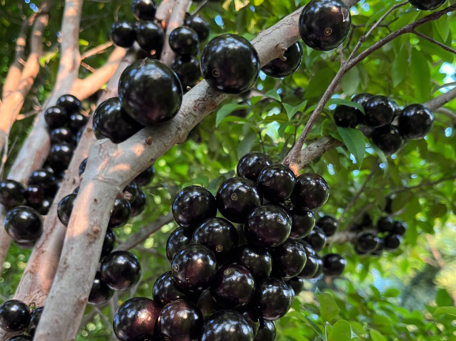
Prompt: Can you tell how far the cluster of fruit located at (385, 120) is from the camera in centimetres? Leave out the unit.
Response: 35.1

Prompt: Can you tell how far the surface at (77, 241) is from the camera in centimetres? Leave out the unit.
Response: 22.0

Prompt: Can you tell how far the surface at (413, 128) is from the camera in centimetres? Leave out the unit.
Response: 36.3

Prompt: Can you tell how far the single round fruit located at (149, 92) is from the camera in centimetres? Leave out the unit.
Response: 24.1

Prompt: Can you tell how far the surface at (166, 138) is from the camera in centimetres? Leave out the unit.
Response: 25.1

